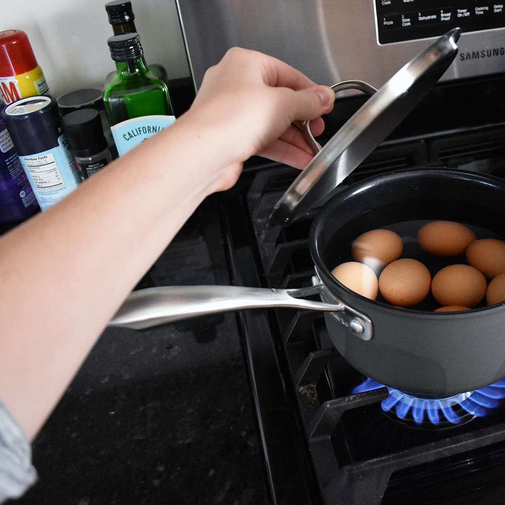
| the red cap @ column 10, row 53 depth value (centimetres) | 86.8 |
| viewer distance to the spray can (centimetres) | 87.4 |
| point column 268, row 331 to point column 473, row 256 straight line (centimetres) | 19.2 |
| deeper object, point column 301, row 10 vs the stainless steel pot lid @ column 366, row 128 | point column 301, row 10 |
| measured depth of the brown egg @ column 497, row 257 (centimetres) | 73.5 |
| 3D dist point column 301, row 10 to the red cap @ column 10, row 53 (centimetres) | 29.5 |
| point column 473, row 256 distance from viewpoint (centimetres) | 75.1 |
